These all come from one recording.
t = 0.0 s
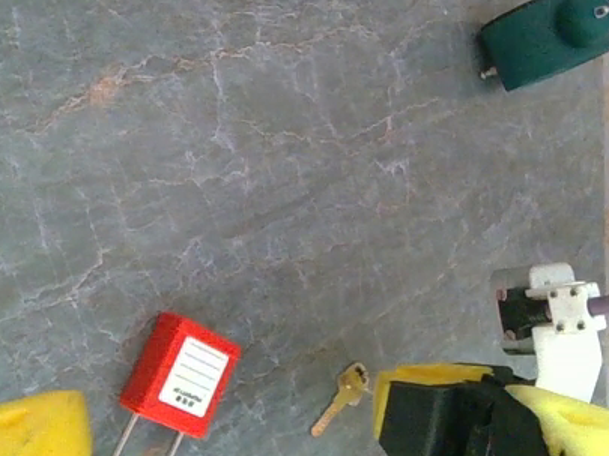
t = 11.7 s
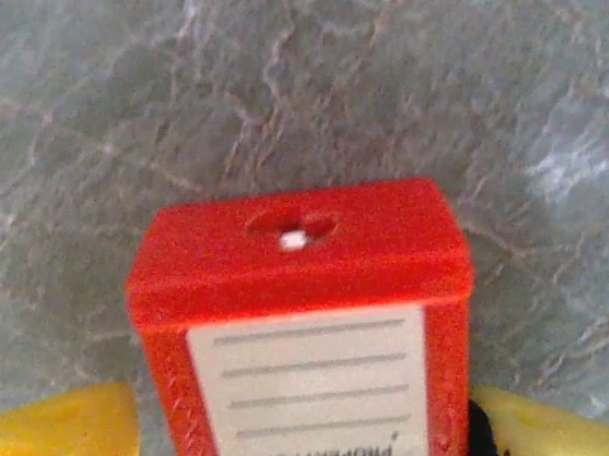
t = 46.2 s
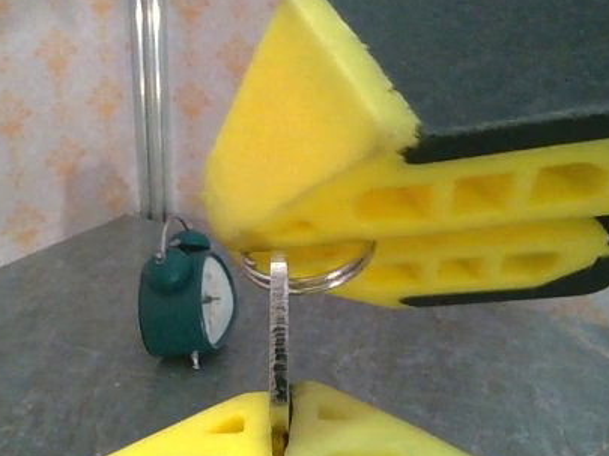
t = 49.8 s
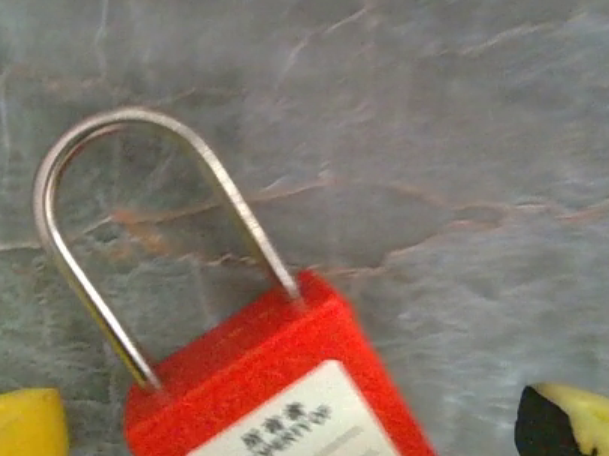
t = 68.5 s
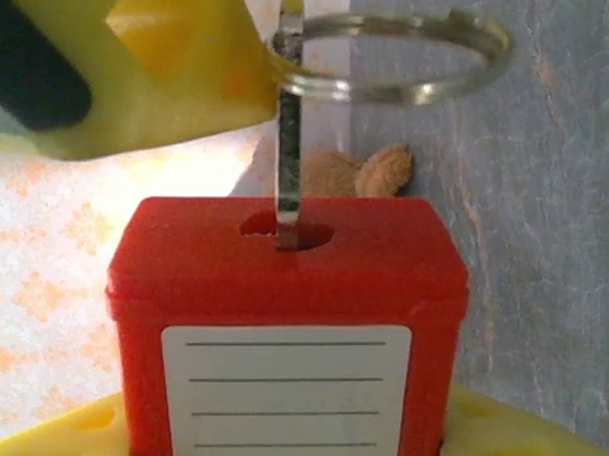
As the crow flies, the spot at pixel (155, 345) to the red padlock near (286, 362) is 1.4 centimeters.
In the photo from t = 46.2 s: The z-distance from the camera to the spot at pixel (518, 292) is 10.7 centimeters.
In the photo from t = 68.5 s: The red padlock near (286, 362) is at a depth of 6.4 centimeters.
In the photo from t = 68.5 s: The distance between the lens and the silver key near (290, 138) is 6.5 centimeters.
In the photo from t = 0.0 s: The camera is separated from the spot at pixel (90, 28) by 24.9 centimeters.
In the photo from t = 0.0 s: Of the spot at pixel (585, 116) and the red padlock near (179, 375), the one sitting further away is the spot at pixel (585, 116).
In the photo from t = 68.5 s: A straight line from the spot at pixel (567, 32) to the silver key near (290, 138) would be 25.3 centimeters long.
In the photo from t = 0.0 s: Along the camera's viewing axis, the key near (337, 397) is 35.9 centimeters out.
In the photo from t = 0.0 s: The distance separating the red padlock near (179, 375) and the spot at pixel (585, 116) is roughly 51.1 centimeters.
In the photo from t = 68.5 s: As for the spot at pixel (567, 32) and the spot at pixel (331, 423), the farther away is the spot at pixel (567, 32).
